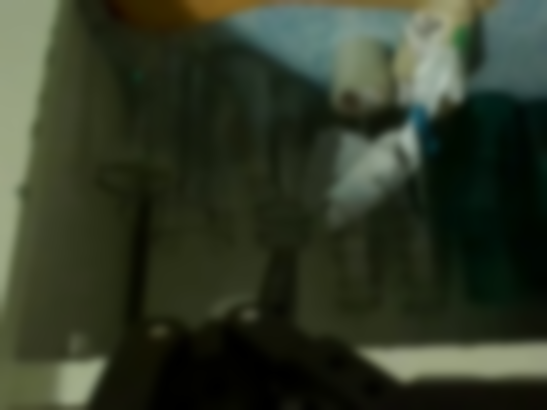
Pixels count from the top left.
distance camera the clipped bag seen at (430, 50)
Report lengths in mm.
389 mm or so.
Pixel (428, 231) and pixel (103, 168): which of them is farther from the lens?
Pixel (428, 231) is further away.
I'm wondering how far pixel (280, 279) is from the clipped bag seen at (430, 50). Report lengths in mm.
Straight line: 317 mm.
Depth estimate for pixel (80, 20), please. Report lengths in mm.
About 408 mm from the camera.
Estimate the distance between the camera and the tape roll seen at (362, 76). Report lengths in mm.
It's roughly 433 mm from the lens.
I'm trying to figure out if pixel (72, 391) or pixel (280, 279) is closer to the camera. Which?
Should be pixel (280, 279).
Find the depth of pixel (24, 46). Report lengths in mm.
Pixel (24, 46) sits about 306 mm away.
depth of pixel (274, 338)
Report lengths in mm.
The depth is 106 mm.
